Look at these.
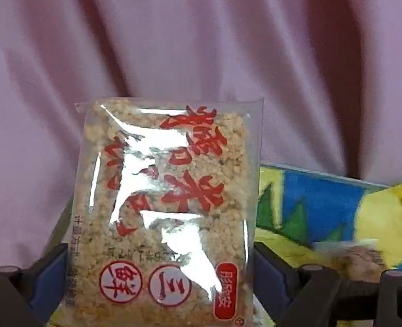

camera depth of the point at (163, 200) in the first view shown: 5.7 in
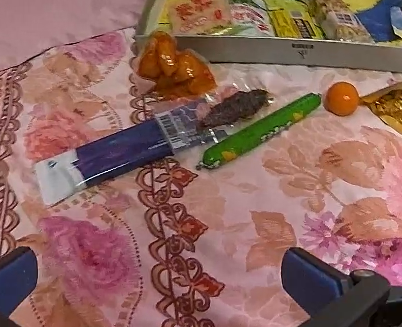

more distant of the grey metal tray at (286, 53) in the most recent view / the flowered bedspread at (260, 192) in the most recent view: the grey metal tray
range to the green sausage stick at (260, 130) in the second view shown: 13.2 in
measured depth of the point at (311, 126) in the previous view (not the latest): 15.4 in
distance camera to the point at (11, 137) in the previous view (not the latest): 12.8 in
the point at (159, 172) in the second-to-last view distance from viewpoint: 5.8 in
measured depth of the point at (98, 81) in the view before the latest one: 13.3 in
